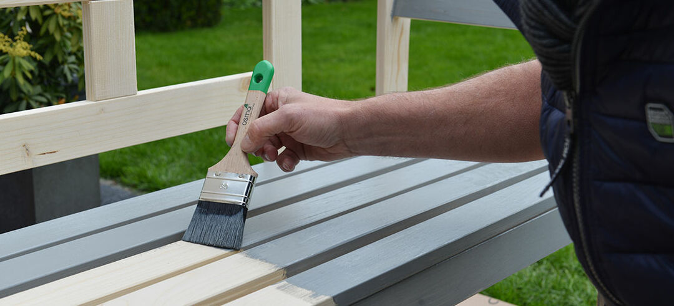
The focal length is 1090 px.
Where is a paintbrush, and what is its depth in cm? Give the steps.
Pixel: (229, 179)
Endpoints: (210, 245), (266, 60)
Span in pixels = √((266 − 210)² + (245 − 60)²) = 193 px
Physical span ≈ 21.6 cm
Distance from the camera = focal length × physical span ÷ span in pixels = 1090 × 21.6 ÷ 193 = 122.0 cm
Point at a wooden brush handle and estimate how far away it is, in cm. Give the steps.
Pixel: (246, 121)
Endpoints: (231, 172), (266, 60)
Span in pixels = √((266 − 231)² + (172 − 60)²) = 117 px
Physical span ≈ 13.9 cm
Distance from the camera = focal length × physical span ÷ span in pixels = 1090 × 13.9 ÷ 117 = 129.5 cm
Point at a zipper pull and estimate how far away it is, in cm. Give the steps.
Pixel: (566, 141)
Endpoints: (542, 196), (573, 95)
Span in pixels = √((573 − 542)² + (196 − 95)²) = 106 px
Physical span ≈ 9.8 cm
Distance from the camera = focal length × physical span ÷ span in pixels = 1090 × 9.8 ÷ 106 = 100.8 cm
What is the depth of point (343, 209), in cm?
131.3
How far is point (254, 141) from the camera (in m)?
1.239
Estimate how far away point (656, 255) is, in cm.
100.6
